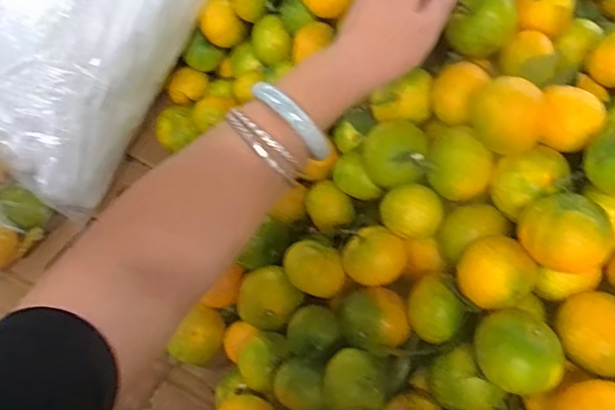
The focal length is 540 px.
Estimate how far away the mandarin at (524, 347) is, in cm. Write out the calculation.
Endpoints: (474, 353), (564, 354)
Physical span: about 6.2 cm
Span in pixels = sqrt((564 - 474)^2 + (354 - 353)^2) = 90 px
Distance from the camera = focal length * physical span / span in pixels = 540 * 6.2 / 90 = 37.2 cm
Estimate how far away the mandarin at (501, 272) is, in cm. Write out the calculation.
Endpoints: (455, 272), (536, 272)
Physical span: about 5.9 cm
Span in pixels = 536 - 455 = 81 px
Distance from the camera = focal length * physical span / span in pixels = 540 * 5.9 / 81 = 39.3 cm
